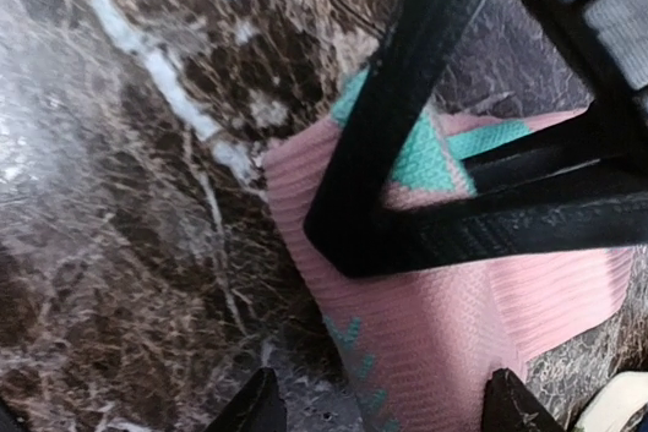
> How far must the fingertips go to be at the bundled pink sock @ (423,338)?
Approximately 0.028m
